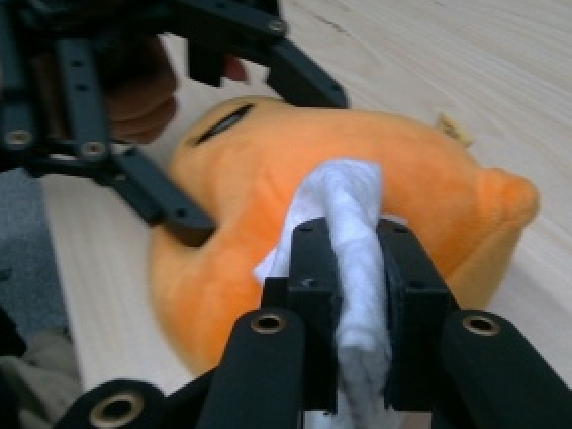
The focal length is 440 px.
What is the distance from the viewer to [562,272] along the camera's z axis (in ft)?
0.613

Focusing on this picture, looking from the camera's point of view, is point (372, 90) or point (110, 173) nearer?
point (110, 173)

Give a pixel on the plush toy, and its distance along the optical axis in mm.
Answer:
[443,181], 111 mm

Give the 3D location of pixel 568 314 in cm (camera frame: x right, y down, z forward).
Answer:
(11.6, 4.1, 17.4)

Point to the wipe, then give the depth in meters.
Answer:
(342, 193), 0.098 meters

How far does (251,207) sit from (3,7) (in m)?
0.120

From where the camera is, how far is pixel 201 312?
0.108 m

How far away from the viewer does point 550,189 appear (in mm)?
217

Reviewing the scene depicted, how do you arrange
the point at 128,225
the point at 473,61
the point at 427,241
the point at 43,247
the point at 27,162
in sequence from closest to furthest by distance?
1. the point at 427,241
2. the point at 27,162
3. the point at 128,225
4. the point at 473,61
5. the point at 43,247

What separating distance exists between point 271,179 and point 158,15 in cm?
9.5

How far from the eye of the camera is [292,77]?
17.8 centimetres

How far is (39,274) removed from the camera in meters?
1.177

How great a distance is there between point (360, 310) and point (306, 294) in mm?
11

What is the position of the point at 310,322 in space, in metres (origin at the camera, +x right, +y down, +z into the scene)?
(0.004, 0.018, 0.072)

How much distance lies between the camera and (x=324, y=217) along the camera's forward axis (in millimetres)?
98

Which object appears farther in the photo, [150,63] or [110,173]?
[150,63]

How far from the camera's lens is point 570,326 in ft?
0.561

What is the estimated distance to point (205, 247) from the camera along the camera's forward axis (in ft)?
0.447

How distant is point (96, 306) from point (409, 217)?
0.185 meters
